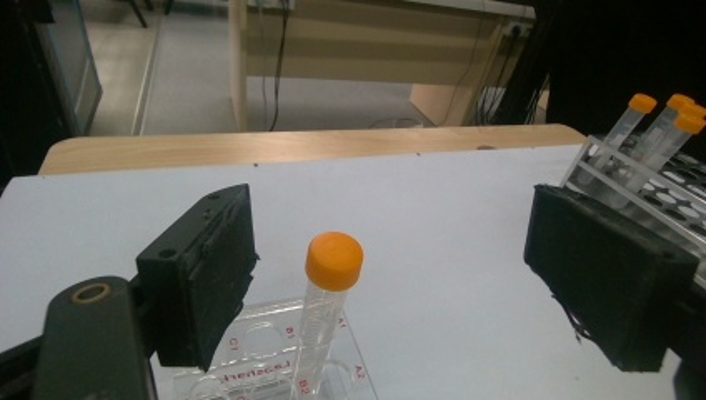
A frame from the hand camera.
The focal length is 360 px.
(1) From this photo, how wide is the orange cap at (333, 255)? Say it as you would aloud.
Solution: two centimetres
